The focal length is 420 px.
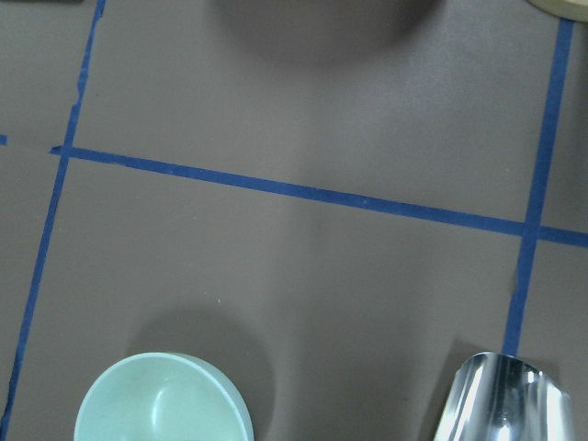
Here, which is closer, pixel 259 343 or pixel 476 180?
pixel 476 180

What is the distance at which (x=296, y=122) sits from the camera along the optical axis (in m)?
0.348

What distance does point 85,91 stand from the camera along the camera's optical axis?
0.400 metres

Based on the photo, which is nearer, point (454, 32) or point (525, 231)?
point (525, 231)

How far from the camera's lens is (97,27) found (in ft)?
1.323

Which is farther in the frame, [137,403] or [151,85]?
[151,85]

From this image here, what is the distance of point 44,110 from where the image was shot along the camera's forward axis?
409 millimetres

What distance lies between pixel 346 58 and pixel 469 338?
0.234m

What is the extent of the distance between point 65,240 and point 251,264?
0.596 ft

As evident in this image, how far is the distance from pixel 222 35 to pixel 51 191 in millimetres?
215

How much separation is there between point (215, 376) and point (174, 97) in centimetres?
23.7

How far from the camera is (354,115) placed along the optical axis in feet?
1.107

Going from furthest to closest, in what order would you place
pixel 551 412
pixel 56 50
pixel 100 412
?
pixel 56 50 > pixel 100 412 > pixel 551 412

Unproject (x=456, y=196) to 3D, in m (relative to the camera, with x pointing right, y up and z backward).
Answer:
(0.119, 0.017, -0.314)

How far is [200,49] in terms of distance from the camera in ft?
1.230

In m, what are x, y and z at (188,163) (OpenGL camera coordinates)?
(-0.092, 0.049, -0.368)

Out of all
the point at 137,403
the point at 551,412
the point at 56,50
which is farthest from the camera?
the point at 56,50

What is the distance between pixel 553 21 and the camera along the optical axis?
309 millimetres

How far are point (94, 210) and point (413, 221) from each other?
11.03 inches

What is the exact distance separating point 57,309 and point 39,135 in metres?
0.167

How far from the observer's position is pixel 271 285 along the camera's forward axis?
342 millimetres

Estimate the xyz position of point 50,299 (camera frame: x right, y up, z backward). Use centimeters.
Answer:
(-22.4, -7.3, -38.9)

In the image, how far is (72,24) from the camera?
0.411 meters
